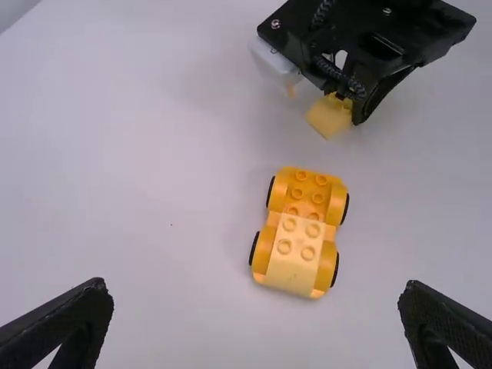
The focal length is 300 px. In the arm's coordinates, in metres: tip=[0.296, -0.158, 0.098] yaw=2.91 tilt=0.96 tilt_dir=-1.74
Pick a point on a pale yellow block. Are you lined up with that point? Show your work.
Pale yellow block: pixel (297, 244)
Spot straight below the gripper: (271, 326)
Gap right in the picture ≈ 0.020 m
Gap up in the picture ≈ 0.047 m
Picture right, in the arm's axes = (cos(yaw), sin(yaw)) = (cos(2.91), sin(2.91)) = (-0.973, 0.230)
Picture up, in the arm's axes = (-sin(yaw), cos(yaw)) = (-0.230, -0.973)
Move = gap right · picture right + gap up · picture up = 0.020 · (-0.973, 0.230) + 0.047 · (-0.230, -0.973) = (-0.030, -0.041) m
Target = tip + move = (0.296, -0.158) + (-0.030, -0.041) = (0.266, -0.199) m
Distance to move = √((-0.030)² + (-0.041)²) = 0.051 m
Lined up (within 0.02 m)? 0.051 ≥ 0.02, so no
